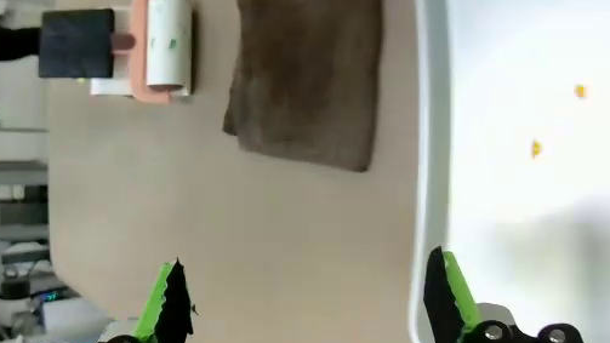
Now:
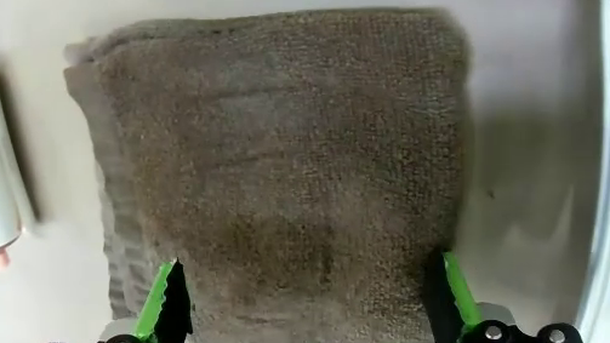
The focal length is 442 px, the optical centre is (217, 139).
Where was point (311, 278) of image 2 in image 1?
[322, 81]
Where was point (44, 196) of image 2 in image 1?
[200, 75]
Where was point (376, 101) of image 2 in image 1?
[351, 1]
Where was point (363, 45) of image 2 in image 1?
out of view
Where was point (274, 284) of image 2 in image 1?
[307, 87]
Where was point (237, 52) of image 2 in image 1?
out of view
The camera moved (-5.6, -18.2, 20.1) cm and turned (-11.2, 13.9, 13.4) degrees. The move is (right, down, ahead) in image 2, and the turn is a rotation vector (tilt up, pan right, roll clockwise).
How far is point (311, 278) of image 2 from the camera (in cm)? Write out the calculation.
In image 1: (322, 81)
Lens distortion: too large to triangulate
Estimated depth ≈ 15.9 cm
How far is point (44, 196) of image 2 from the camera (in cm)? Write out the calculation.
In image 1: (200, 75)
Lens distortion: too large to triangulate
Estimated depth ≈ 25.6 cm
